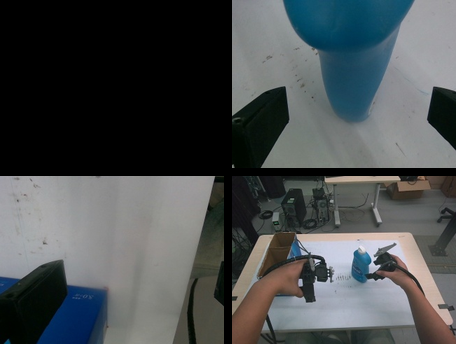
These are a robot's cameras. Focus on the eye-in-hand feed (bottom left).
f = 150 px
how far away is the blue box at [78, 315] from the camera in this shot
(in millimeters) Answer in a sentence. In camera coordinates, the blue box at [78, 315] has a depth of 225mm.
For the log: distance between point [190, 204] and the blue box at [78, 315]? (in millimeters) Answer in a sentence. The actual distance between point [190, 204] and the blue box at [78, 315] is close to 228mm.
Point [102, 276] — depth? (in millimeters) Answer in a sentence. The scene depth at point [102, 276] is 279mm.
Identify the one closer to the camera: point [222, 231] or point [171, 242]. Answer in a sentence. Of the two, point [222, 231] and point [171, 242], the one nearest the camera is point [171, 242].
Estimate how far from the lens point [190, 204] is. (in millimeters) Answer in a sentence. The camera's distance to point [190, 204] comes out to 209mm.
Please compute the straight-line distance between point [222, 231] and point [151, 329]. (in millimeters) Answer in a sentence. Going straight from point [222, 231] to point [151, 329] covers 285mm.
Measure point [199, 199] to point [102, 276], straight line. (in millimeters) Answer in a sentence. The 3D distance between point [199, 199] and point [102, 276] comes to 196mm.
